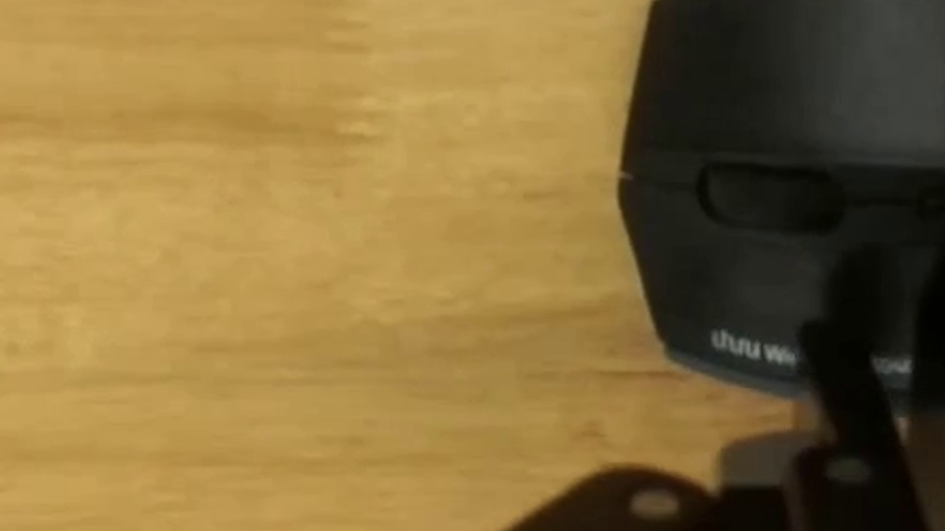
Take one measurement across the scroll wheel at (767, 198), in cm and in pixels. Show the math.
Real span ≈ 1.9 cm
Edge pixels: (698, 194), (844, 203)
Span in the image = sqrt((844 - 698)^2 + (203 - 194)^2) = 146 px
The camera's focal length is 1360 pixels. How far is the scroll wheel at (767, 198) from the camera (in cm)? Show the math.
Distance from the camera = focal length * real span / span in the image = 1360 * 1.9 / 146 = 17.7 cm
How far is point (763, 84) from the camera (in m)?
0.168
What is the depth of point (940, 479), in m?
0.159
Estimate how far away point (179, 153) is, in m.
0.194
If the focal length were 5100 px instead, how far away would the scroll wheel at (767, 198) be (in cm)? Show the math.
Distance from the camera = focal length * real span / span in the image = 5100 * 1.9 / 146 = 66.4 cm
